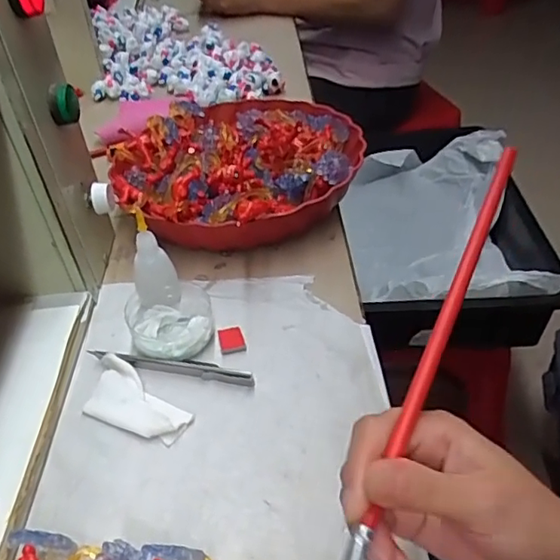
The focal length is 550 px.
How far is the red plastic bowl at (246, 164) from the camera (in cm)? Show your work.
Edge pixels: (108, 178), (364, 154)
True span across the line of sight ≈ 25.2 cm
Apparent span = sqrt((364 - 108)^2 + (178 - 154)^2) = 257 px
Depth = focal length * true span / apparent span = 550 * 25.2 / 257 = 53.9 cm
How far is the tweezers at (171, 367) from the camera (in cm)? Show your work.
Edge pixels: (88, 351), (254, 379)
True span across the line of sight ≈ 12.3 cm
Apparent span = sqrt((254 - 88)^2 + (379 - 351)^2) = 168 px
Depth = focal length * true span / apparent span = 550 * 12.3 / 168 = 40.3 cm
